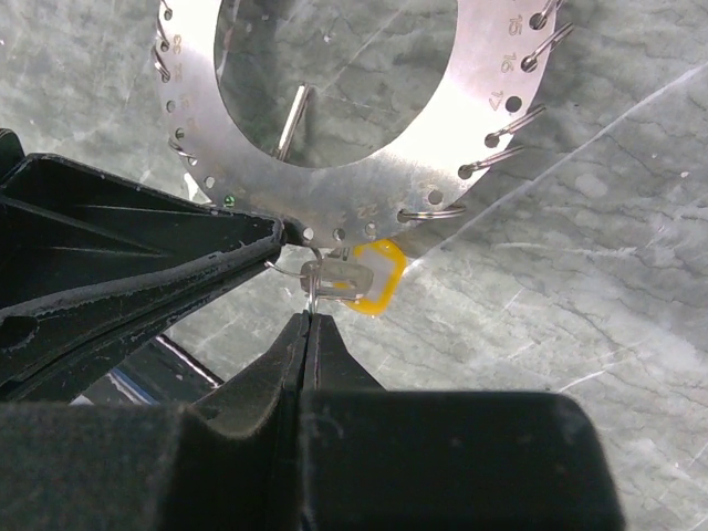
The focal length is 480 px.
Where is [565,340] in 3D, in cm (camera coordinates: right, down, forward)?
(8.1, 2.9, 18.8)

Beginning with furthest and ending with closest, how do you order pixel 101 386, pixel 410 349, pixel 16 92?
pixel 101 386 → pixel 16 92 → pixel 410 349

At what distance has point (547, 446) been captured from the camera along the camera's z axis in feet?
0.104

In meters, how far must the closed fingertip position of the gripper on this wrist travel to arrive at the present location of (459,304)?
0.077

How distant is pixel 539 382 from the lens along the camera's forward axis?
7.87 inches

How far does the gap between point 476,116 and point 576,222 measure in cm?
5.6

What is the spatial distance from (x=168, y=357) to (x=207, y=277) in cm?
19.4

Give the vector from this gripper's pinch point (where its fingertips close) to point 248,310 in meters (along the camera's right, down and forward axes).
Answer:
(-0.045, 0.006, 0.109)

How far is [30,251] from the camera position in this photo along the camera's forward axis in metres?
0.134

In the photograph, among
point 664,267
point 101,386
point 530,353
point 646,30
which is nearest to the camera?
point 646,30

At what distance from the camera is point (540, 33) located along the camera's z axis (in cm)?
13.7

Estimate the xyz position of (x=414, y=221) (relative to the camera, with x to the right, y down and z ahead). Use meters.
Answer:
(0.020, -0.014, 0.159)

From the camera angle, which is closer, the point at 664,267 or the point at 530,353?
the point at 664,267

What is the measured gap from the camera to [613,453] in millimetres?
198

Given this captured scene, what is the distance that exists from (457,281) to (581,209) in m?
0.054

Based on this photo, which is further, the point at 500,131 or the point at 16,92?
the point at 16,92

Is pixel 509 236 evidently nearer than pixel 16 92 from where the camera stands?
Yes

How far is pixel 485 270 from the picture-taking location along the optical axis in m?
0.191

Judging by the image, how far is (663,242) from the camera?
0.161 m

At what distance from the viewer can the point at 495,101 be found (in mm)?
144

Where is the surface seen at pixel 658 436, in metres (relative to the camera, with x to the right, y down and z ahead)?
(0.116, 0.065, 0.187)

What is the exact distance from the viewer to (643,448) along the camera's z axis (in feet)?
0.628

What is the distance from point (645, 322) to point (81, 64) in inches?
11.17

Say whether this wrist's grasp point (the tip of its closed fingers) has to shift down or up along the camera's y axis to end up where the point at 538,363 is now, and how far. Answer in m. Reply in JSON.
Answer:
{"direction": "down", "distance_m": 0.022}

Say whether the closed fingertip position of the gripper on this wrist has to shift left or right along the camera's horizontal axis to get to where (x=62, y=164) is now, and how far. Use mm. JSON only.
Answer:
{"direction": "left", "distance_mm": 78}

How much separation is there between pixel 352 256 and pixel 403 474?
0.144 metres

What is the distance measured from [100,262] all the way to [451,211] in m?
0.117
